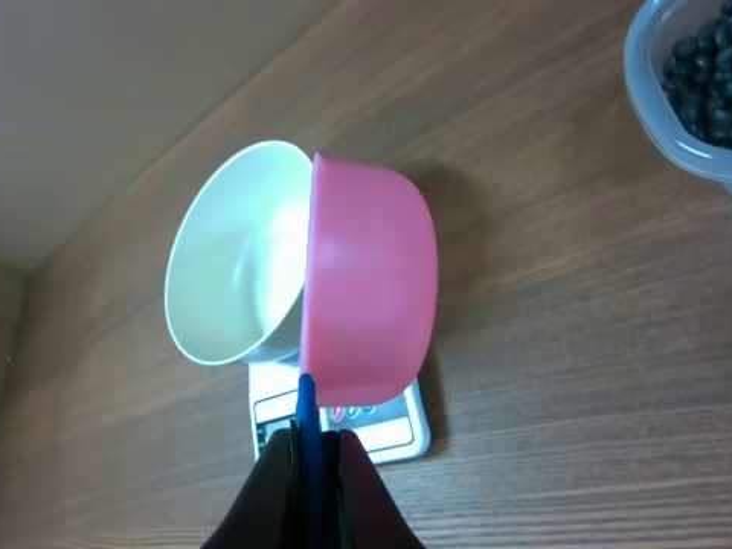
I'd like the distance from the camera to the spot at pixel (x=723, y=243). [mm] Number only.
267
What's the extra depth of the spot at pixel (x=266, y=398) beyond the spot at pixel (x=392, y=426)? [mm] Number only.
69
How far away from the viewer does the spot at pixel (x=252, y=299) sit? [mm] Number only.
411
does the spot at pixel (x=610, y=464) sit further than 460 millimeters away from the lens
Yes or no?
no
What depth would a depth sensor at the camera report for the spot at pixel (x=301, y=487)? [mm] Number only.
78
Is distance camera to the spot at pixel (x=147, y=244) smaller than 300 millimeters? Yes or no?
no
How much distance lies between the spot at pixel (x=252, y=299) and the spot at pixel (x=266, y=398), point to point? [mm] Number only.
83
